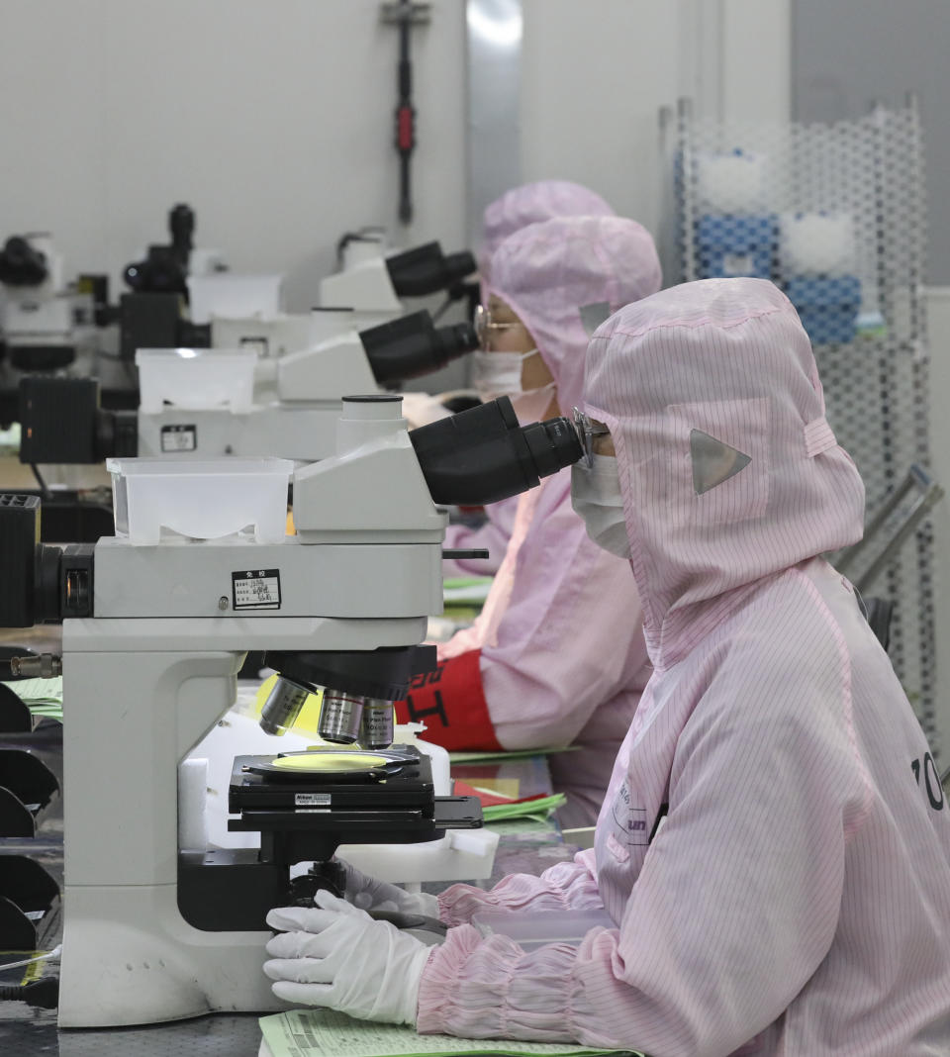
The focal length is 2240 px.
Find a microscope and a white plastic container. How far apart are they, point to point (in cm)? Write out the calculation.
Microscope: pixel (236, 395), depth ≈ 284.6 cm
White plastic container: pixel (199, 498), depth ≈ 182.4 cm
Gap across the image ≈ 16.5 cm
Depth gap = 284.6 - 182.4 = 102.2 cm
Total distance = sqrt(gap across the image^2 + depth gap^2) = sqrt(16.5^2 + 102.2^2) = 103.5 cm
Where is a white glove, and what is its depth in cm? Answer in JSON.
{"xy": [344, 961], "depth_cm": 175.6}
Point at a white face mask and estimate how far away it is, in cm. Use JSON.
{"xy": [601, 503], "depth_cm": 188.4}
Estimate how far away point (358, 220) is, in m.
4.797
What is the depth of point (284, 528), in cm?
183.6
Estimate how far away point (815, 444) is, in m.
1.799
